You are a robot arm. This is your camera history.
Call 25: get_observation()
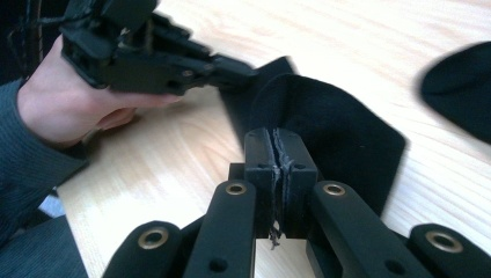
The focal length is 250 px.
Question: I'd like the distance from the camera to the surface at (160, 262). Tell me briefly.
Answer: 5.0 centimeters, roughly.

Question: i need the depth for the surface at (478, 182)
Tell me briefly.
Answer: 15.4 centimeters or so.

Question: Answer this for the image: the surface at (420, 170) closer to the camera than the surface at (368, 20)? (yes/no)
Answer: Yes

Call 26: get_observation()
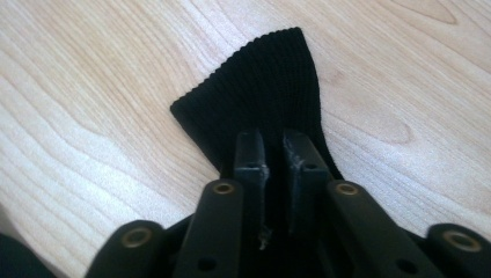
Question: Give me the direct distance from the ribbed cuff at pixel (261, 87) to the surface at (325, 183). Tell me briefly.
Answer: Roughly 4.5 centimeters in a straight line.

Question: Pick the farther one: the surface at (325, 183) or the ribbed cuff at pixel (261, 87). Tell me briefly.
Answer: It's the ribbed cuff at pixel (261, 87).

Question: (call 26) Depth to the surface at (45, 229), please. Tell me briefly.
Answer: Somewhere near 10.9 centimeters.

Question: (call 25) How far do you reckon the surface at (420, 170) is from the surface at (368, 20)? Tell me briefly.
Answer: Approximately 16.3 centimeters.

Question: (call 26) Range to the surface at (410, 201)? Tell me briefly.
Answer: I'd estimate 11.0 centimeters.

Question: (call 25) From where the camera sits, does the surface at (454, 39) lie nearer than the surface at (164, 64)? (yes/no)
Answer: No

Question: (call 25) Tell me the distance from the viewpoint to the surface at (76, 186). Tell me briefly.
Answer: Its depth is about 22.8 centimeters.

